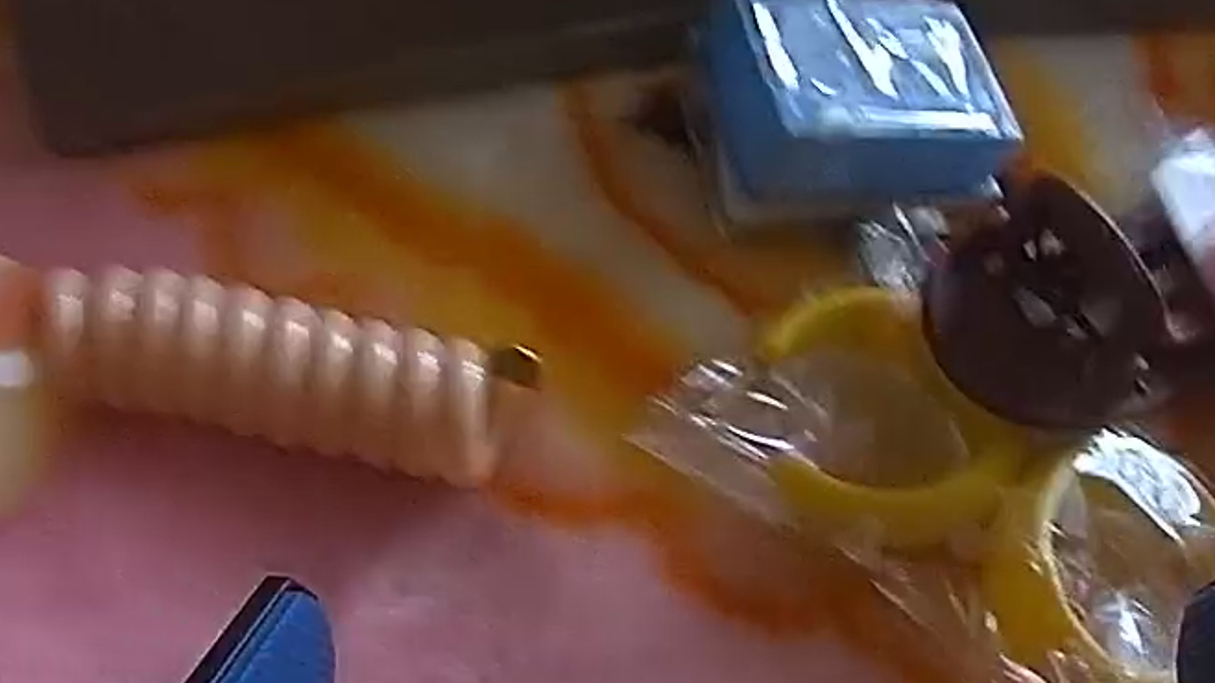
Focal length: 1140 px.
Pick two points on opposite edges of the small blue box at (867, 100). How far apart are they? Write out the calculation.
Real size ~ 4.5 cm
Edge pixels: (706, 100), (1005, 100)
Apparent size = 1005 - 706 = 299 px
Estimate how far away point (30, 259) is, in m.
0.140
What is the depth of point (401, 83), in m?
0.168
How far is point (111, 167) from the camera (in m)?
0.153
